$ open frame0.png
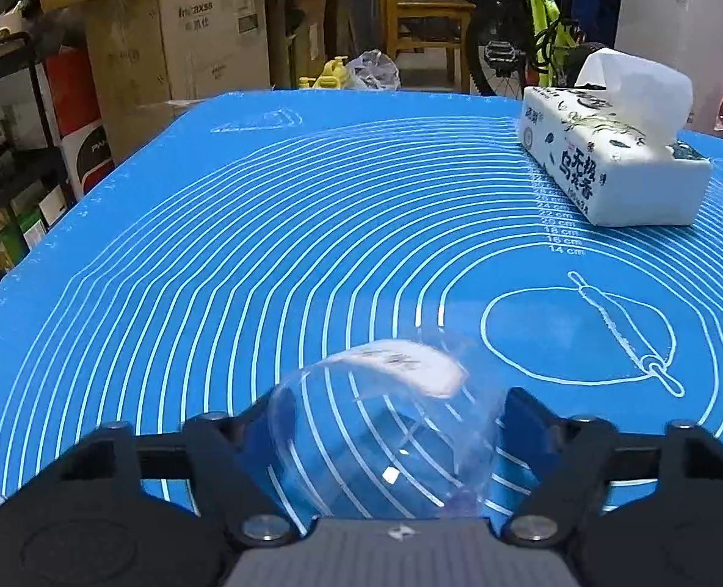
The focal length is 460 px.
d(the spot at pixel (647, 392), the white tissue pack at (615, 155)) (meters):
0.14
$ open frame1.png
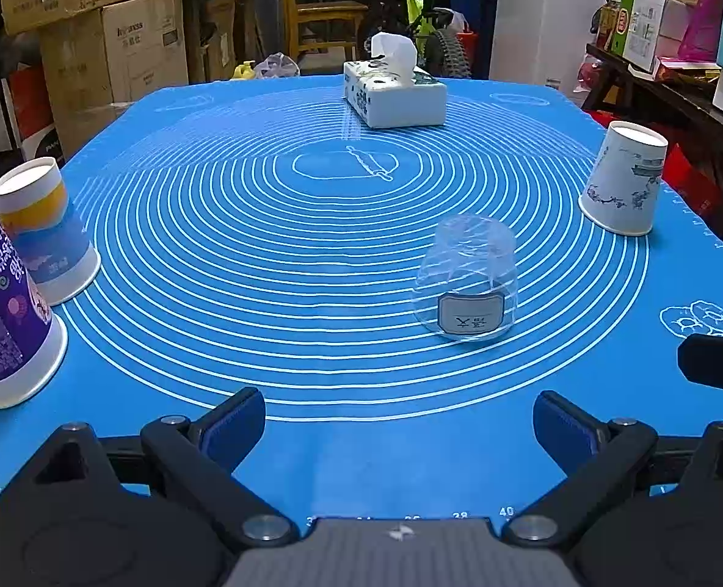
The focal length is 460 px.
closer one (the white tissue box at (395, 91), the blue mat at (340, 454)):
blue mat
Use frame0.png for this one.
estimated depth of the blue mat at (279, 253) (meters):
0.24
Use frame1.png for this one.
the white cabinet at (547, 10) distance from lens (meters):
1.22
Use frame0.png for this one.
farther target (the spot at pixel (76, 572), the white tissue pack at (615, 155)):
white tissue pack at (615, 155)
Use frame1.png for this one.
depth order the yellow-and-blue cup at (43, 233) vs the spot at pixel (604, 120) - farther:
spot at pixel (604, 120)
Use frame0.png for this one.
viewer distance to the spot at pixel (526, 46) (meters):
0.97
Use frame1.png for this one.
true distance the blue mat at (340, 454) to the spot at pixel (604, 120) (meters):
1.14
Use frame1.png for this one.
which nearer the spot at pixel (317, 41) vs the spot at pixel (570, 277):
spot at pixel (570, 277)
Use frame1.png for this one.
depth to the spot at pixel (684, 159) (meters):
0.73
